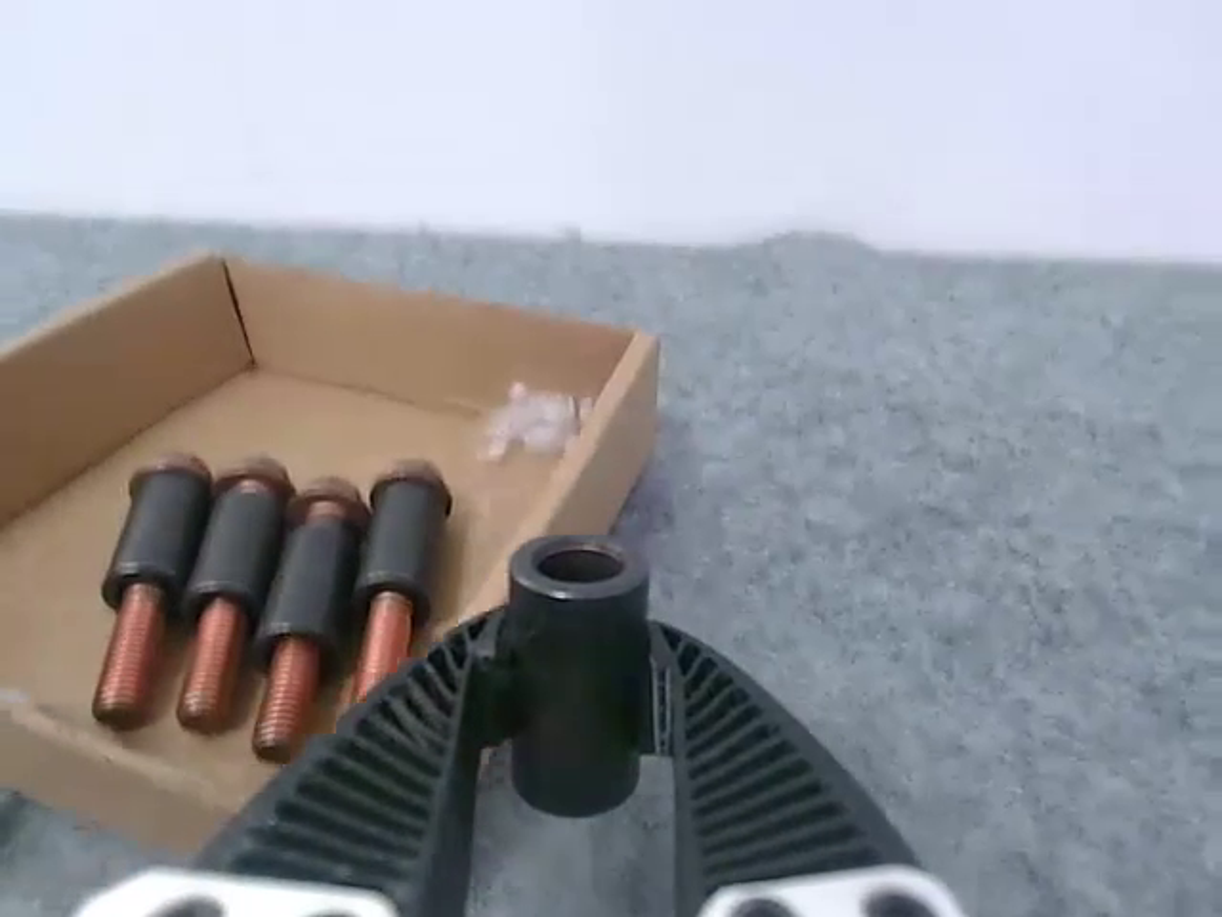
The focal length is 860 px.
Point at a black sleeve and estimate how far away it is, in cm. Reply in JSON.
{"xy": [573, 660], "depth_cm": 10.6}
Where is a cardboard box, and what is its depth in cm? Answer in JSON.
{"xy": [621, 417], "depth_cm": 21.5}
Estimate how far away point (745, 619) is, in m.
0.21
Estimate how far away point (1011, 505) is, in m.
0.25
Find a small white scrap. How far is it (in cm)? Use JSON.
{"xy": [533, 415], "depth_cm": 25.5}
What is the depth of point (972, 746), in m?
0.18
